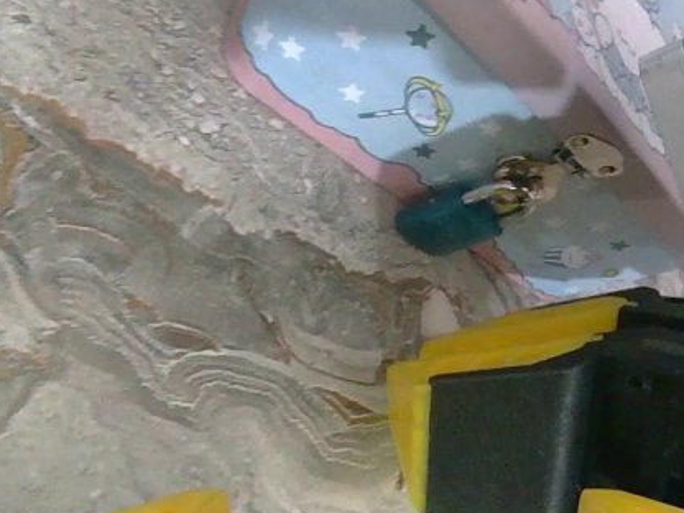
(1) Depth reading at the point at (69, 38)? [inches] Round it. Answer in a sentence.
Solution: Its depth is about 6 inches.
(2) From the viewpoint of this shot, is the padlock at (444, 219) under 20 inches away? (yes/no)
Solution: yes
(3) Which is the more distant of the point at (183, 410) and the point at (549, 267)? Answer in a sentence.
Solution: That would be the point at (549, 267).
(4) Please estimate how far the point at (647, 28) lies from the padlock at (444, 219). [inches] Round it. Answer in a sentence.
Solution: It comes to 4 inches.
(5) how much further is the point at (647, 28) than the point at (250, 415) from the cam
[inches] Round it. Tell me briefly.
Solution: Something like 2 inches.
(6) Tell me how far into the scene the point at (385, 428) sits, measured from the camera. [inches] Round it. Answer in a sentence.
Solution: I'd say 7 inches.
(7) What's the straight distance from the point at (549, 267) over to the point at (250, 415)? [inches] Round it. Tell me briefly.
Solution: Straight line: 5 inches.
